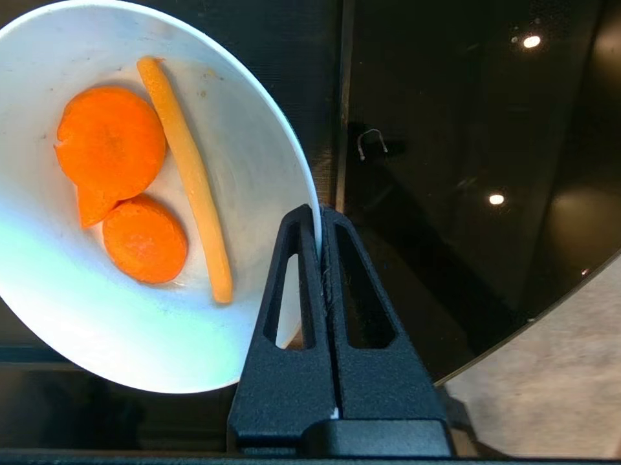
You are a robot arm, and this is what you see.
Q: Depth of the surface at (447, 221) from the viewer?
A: 217 mm.
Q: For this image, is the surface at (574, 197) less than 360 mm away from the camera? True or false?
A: True.
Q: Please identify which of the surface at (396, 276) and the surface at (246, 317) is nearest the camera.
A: The surface at (246, 317).
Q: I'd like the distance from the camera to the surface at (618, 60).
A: 193 mm.
